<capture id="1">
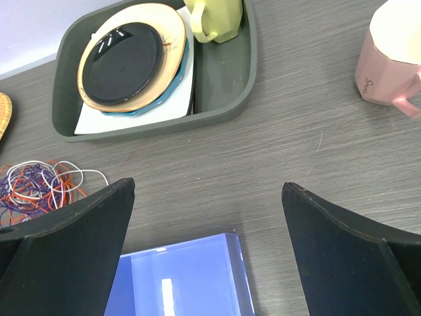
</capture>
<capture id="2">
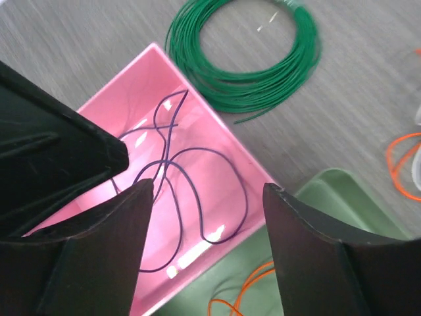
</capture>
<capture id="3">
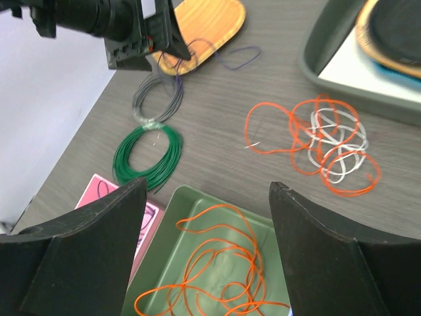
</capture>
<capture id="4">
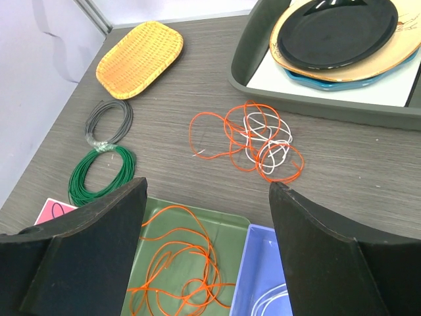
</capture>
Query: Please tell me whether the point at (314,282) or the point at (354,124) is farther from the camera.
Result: point at (354,124)
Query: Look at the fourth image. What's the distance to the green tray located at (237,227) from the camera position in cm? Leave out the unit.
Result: 34.7
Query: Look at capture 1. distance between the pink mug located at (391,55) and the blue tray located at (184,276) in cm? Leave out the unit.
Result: 34.6
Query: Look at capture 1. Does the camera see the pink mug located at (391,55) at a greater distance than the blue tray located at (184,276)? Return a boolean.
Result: False
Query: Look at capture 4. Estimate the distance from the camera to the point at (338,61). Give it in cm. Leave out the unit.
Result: 33.0
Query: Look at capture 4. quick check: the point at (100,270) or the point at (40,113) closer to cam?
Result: point at (100,270)
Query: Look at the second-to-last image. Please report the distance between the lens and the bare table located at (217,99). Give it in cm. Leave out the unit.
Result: 45.5
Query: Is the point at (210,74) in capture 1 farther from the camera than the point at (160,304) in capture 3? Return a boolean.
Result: True
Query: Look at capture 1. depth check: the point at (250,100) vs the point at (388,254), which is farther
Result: point at (250,100)
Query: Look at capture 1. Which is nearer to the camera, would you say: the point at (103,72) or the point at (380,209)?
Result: point at (380,209)
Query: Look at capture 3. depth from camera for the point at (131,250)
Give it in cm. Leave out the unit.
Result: 12.6
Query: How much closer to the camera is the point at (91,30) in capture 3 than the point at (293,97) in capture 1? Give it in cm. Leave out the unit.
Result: 5.9
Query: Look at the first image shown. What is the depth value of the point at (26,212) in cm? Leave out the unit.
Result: 41.3
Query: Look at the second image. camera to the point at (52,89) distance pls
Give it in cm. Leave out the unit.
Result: 28.7
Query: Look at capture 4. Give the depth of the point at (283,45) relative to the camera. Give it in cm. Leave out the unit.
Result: 38.0
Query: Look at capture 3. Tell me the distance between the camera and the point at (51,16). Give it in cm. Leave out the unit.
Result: 27.2
